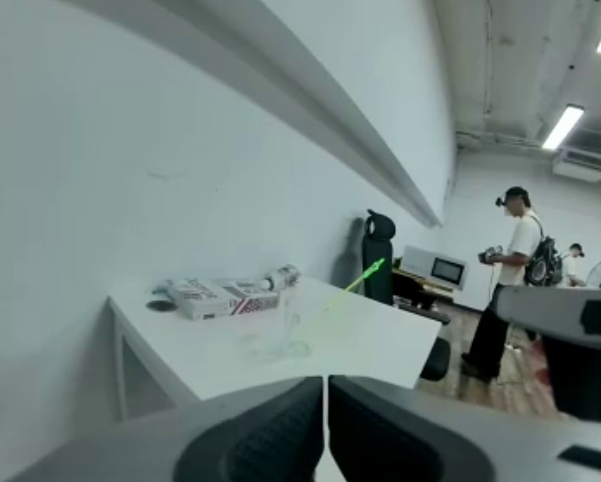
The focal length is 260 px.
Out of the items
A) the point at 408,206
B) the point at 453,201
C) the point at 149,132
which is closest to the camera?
the point at 149,132

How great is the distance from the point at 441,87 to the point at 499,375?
2.998 meters

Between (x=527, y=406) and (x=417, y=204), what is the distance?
91.35 inches

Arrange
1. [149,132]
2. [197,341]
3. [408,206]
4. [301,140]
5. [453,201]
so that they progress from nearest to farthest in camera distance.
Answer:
[197,341] → [149,132] → [301,140] → [408,206] → [453,201]

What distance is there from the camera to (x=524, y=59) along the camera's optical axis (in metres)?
2.009

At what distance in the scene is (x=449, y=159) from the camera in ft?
11.683

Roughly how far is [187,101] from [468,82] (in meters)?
3.524

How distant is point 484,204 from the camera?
4104 millimetres

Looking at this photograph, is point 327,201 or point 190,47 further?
point 327,201

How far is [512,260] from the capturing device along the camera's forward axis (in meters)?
1.791

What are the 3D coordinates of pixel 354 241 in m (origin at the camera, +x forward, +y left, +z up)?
(1.607, -0.341, 0.000)

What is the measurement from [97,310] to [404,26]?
6.280 feet

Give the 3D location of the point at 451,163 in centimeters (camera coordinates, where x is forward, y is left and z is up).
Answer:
(384.6, -250.3, 131.3)

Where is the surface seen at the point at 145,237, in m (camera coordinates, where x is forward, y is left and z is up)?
(0.585, 0.373, 0.009)

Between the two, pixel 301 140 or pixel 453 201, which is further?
pixel 453 201

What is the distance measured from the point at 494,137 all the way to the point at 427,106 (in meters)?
2.904

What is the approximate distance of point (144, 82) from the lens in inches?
19.42

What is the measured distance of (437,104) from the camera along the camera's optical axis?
7.366 feet

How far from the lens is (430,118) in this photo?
2.086 m

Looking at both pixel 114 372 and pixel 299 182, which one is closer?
pixel 114 372

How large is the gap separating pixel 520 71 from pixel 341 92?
10.534ft

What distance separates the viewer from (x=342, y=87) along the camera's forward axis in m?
0.836

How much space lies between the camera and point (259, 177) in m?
0.855
